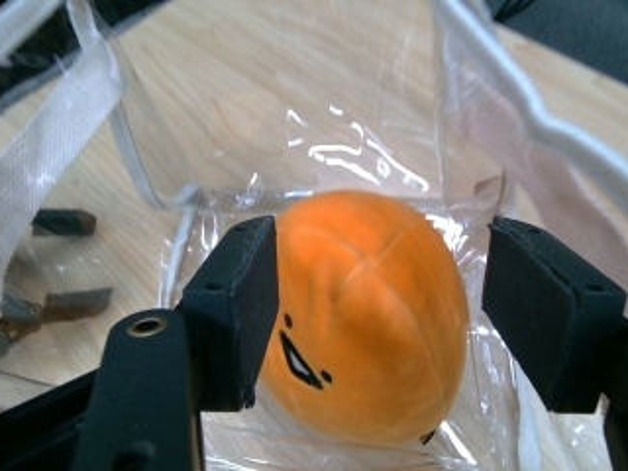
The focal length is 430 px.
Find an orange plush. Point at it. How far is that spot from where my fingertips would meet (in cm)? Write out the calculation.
Where the fingertips would meet: at (380, 260), depth ≈ 11.2 cm
Orange plush: at (369, 314), depth ≈ 14.8 cm
Ahead = object depth − fingertip depth = 14.8 − 11.2 = 3.6 cm
Right of the fingertips ≈ -0.1 cm
Down from the fingertips ≈ 2.1 cm
Straight-line distance = √(ahead² + right² + down²) = √(3.6² + (-0.1)² + 2.1²) = 4.2 cm
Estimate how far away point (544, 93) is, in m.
0.360
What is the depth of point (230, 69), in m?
0.405
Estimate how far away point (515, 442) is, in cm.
24.6
